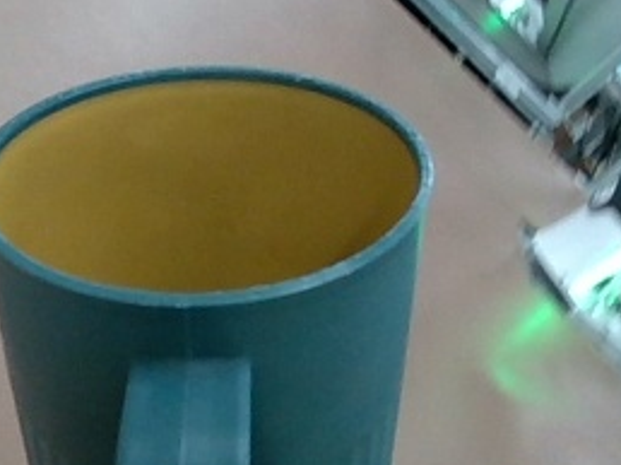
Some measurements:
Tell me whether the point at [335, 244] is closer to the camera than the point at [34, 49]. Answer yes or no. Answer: yes
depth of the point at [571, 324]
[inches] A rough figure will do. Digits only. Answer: 45
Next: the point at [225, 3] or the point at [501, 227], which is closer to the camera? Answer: point at [225, 3]
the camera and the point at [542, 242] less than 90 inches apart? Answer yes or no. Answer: yes
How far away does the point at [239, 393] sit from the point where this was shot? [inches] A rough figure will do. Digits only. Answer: 5
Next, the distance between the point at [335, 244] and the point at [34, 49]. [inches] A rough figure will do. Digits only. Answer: 19
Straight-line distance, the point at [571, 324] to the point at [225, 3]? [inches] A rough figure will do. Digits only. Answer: 22
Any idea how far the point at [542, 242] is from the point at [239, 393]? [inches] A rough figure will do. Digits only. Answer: 44
